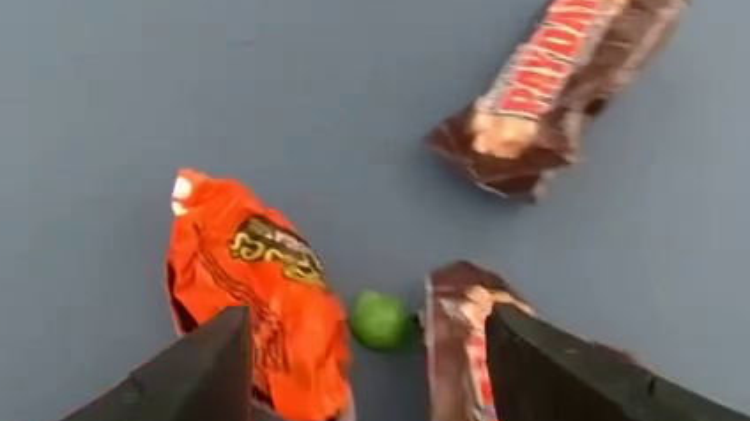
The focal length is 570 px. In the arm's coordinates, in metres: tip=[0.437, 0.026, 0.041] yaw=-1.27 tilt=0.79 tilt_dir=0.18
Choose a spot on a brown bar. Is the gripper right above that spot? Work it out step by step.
Brown bar: pixel (464, 405)
Spot straight below the gripper: (353, 348)
Offset right in the image ≈ 0.021 m
Offset up in the image ≈ -0.012 m
Image right, in the arm's axes = (cos(yaw), sin(yaw)) = (cos(-1.27), sin(-1.27)) = (0.296, -0.955)
Image up, in the arm's axes = (-sin(yaw), cos(yaw)) = (0.955, 0.296)
Move = offset right × image right + offset up × image up = 0.021 × (0.296, -0.955) + (-0.012) × (0.955, 0.296) = (-0.005, -0.024) m
Target = tip + move = (0.437, 0.026) + (-0.005, -0.024) = (0.432, 0.002) m
Length of the move = √((-0.005)² + (-0.024)²) = 0.025 m
Lined up (within 0.02 m)? 0.025 ≥ 0.02, so no
